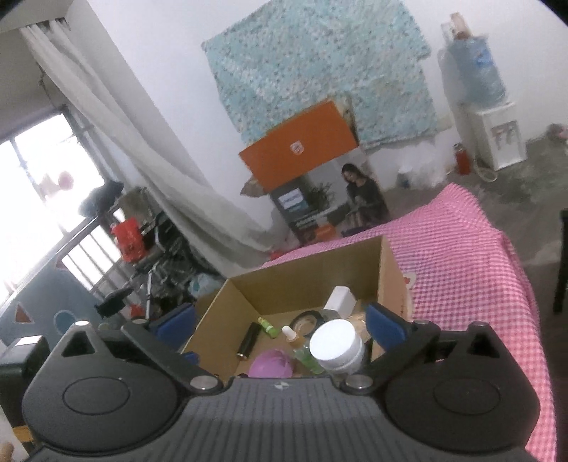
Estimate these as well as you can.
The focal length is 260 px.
Q1. If you stretched a string from the point at <248, 341> straight to the pink checked cloth at <472, 270>, how long would it be?
A1. Approximately 40.8 cm

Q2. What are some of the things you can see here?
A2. Open cardboard box, round white object, pink checked cloth, curtain, window, black gripper parts

Q3. For this image, determine the depth of pixel <358, 90>.
A3. Approximately 135.1 cm

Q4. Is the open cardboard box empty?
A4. No, there are several items inside it.

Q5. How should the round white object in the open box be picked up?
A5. Grip it gently around its widest part so it doesn't roll or slip away.

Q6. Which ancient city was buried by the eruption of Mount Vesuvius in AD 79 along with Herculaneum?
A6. Pompeii was buried along with Herculaneum.

Q7. Depth comparison between pixel <271, 160> and the pink checked cloth at <472, 270>: which is farther?
A7. Pixel <271, 160>

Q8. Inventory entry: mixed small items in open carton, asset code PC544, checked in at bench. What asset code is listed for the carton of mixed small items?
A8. The asset code is PC544.

Q9. So how far away from us is the point at <248, 341> in this picture?
A9. Approximately 47.7 cm

